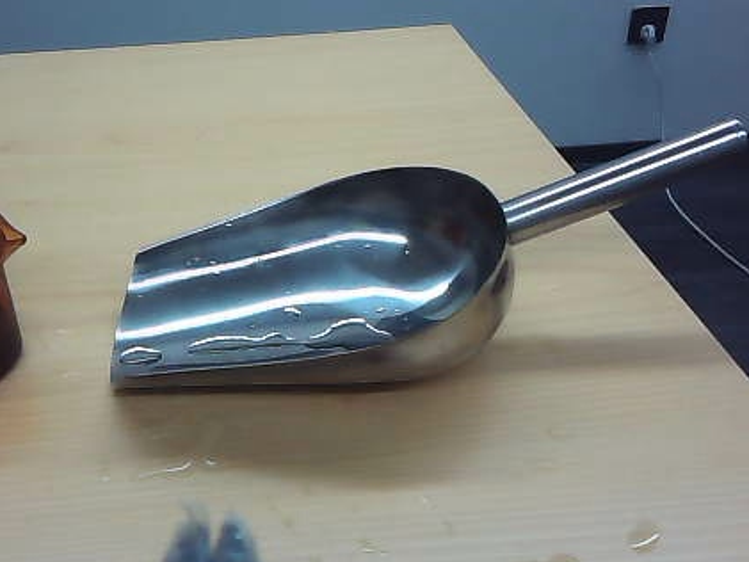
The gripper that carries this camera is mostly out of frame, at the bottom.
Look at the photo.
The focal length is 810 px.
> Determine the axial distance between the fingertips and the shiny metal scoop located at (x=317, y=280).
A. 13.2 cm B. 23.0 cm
B.
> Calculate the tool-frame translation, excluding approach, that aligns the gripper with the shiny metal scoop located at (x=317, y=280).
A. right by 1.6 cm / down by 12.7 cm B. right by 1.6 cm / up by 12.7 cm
A.
